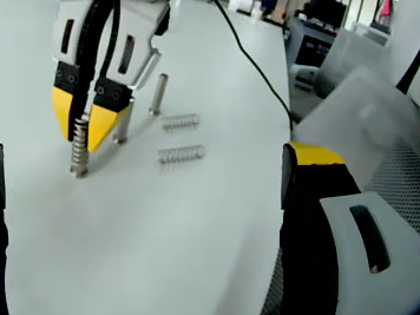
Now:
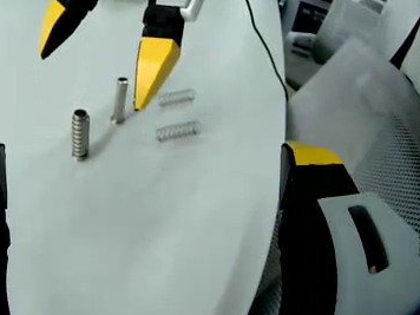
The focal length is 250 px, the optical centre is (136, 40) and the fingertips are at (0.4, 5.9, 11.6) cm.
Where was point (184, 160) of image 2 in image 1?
[186, 182]
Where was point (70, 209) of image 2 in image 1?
[66, 223]
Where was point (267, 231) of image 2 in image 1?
[268, 252]
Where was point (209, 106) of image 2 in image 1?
[213, 131]
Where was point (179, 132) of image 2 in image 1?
[183, 155]
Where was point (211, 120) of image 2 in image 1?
[214, 145]
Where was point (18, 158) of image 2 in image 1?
[15, 166]
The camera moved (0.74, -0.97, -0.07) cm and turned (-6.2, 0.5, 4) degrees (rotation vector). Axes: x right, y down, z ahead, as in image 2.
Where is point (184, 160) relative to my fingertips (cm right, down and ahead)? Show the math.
Match in image 1: (186, 182)
Lens distortion: too large to triangulate
Depth ≈ 23.7 cm
Right of the camera ≈ 4.9 cm
Down from the camera ≈ 12.6 cm
From the fingertips = (right, down, depth) - fingertips = (4.9, 12.6, 23.7) - (0.4, 5.9, 11.6) = (4.5, 6.7, 12.1) cm
Between the fingers? no
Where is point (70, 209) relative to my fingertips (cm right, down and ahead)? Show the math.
Match in image 1: (66, 223)
Lens distortion: too large to triangulate
Depth ≈ 16.7 cm
Right of the camera ≈ -5.5 cm
Down from the camera ≈ 14.1 cm
From the fingertips = (right, down, depth) - fingertips = (-5.5, 14.1, 16.7) - (0.4, 5.9, 11.6) = (-5.9, 8.2, 5.1) cm
Between the fingers? no
